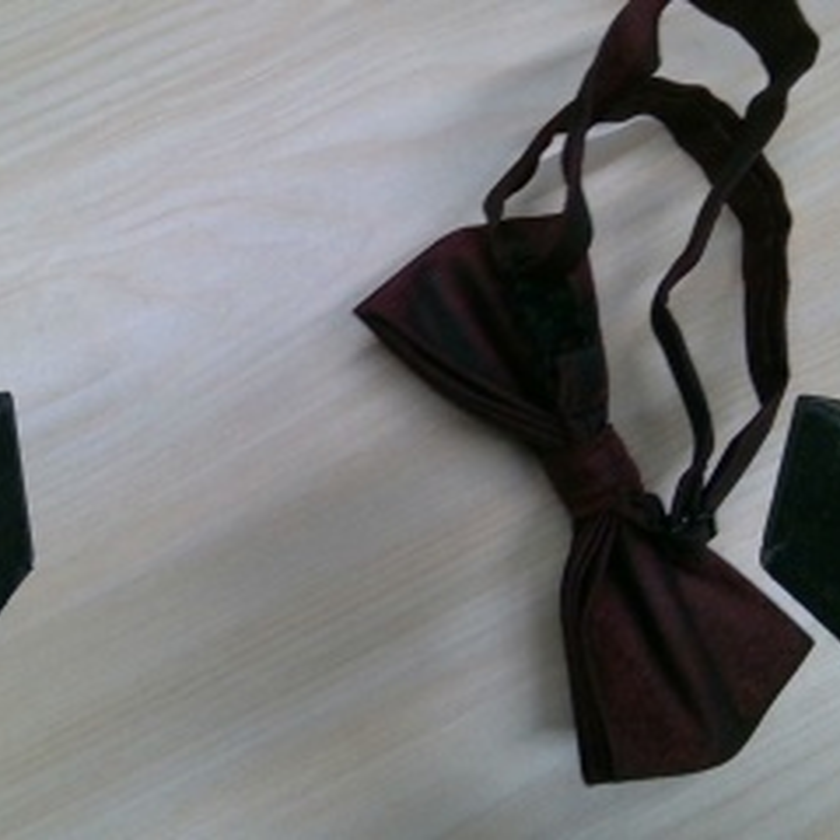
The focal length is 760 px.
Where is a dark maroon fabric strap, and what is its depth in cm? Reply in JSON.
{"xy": [684, 649], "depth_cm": 15.0}
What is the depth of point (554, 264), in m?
0.16
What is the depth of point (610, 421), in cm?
17.5
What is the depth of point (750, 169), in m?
0.18
